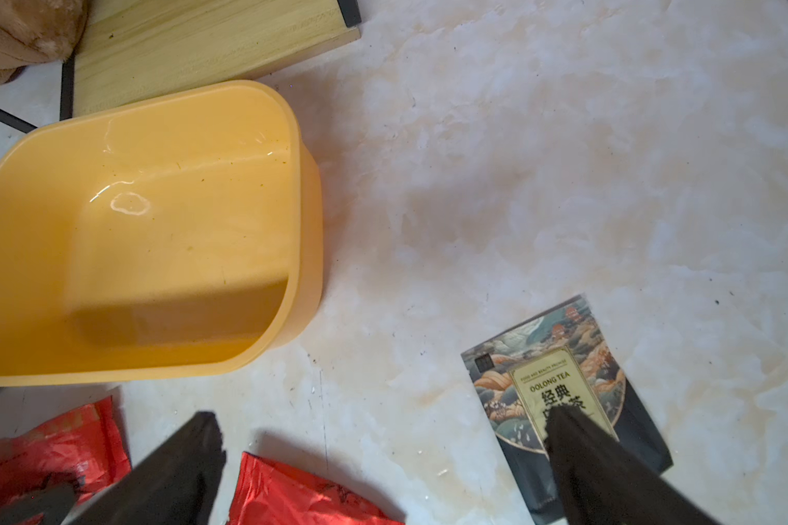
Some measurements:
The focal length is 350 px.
Along the approach direction, how far must the gripper still advance to reach the shallow yellow plastic storage box at [145, 261]? In centimetres, please.
18.5 cm
the 3d offset from hand to the crinkled red sachet at [294, 514] in hand frame
In centimetres, please.
Left: 5.2 cm; down: 13.8 cm; forward: 5.3 cm
Looking at the image, how far left or right of the fingertips is the shallow yellow plastic storage box at [145, 261]? In centimetres, please.
Left: 19.6 cm
